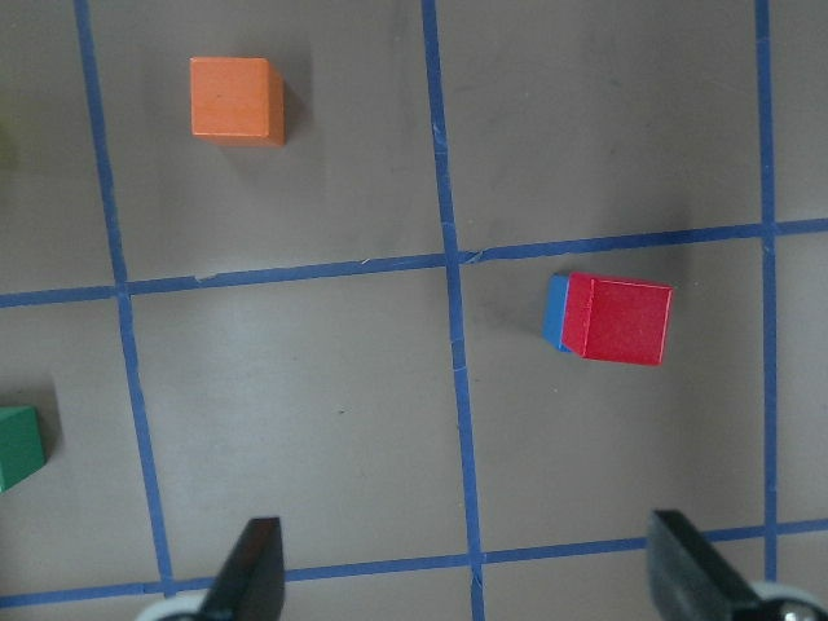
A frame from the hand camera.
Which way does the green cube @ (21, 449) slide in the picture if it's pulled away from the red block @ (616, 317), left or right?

left

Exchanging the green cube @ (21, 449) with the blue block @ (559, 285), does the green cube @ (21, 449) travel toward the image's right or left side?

right

